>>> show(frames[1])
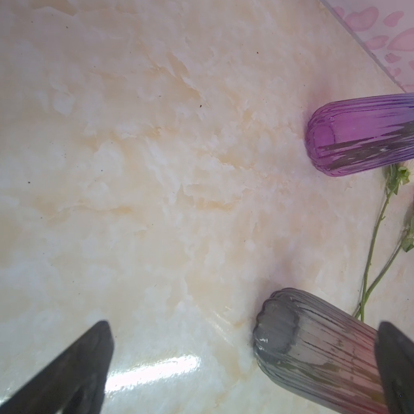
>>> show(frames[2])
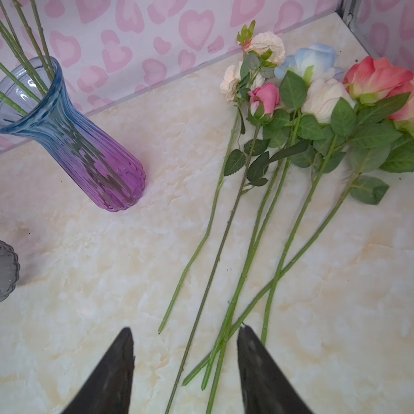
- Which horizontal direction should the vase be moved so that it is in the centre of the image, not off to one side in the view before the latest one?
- Left
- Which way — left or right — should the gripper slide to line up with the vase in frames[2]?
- Left
